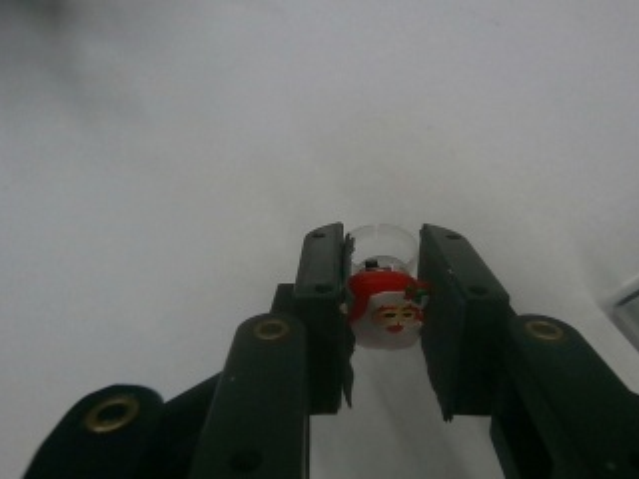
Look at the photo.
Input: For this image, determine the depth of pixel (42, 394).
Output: 13.9 cm.
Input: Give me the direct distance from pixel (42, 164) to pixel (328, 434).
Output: 15.3 cm.
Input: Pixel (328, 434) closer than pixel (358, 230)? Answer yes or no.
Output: No.
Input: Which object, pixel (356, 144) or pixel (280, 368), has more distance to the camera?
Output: Pixel (356, 144).
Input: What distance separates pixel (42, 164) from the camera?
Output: 18.0 cm.
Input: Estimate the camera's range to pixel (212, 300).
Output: 15.0 cm.
